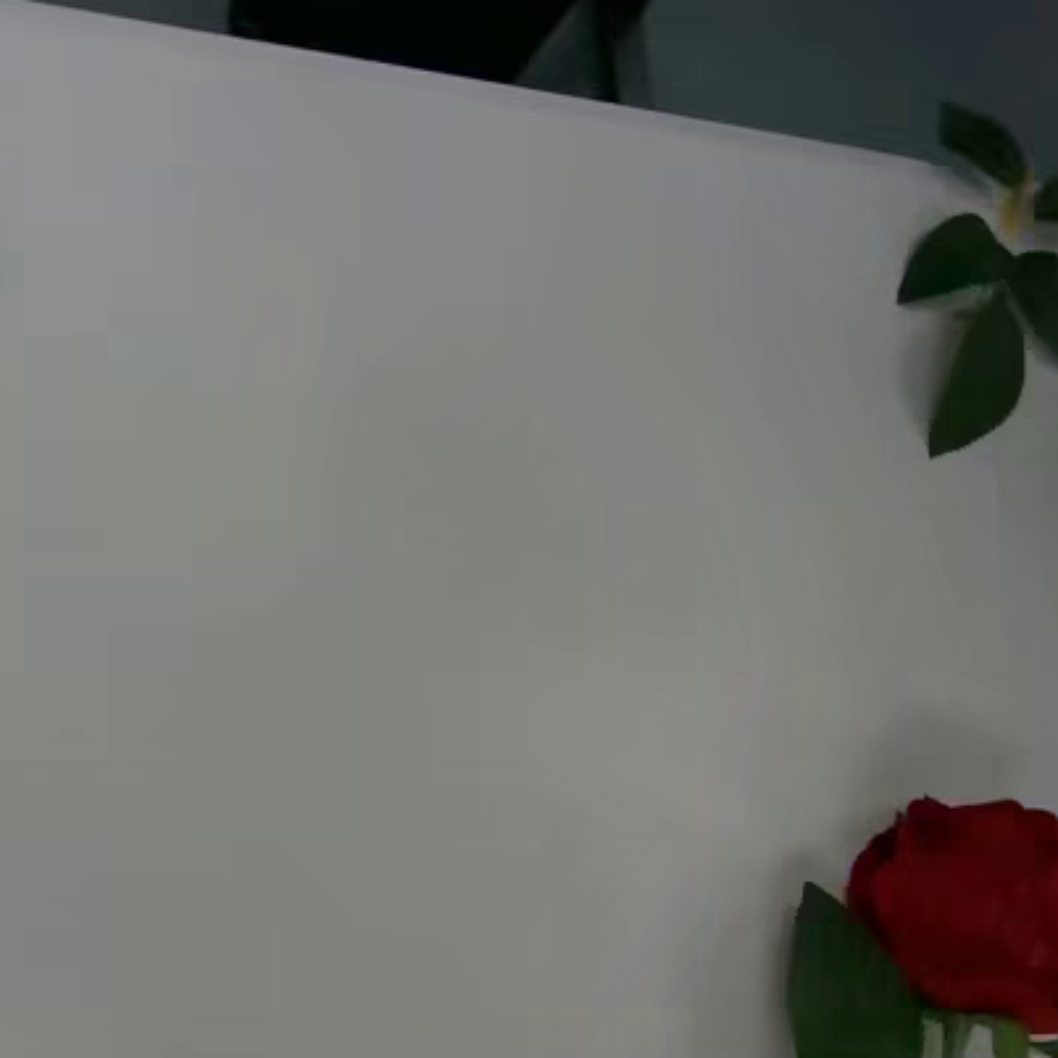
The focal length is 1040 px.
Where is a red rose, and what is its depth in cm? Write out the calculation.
Location: (1001, 909)
Edges: (969, 1009), (1025, 809)
Apparent size = √((1025 - 969)² + (1009 - 809)²) = 208 px
Physical size ≈ 6.0 cm
Depth = focal length · physical size / apparent size = 1040 · 6.0 / 208 = 30.0 cm
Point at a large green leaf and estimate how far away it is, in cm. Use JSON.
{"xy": [988, 369], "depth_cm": 39.4}
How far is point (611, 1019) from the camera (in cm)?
30.4
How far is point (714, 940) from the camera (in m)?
0.320
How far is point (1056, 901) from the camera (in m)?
0.285
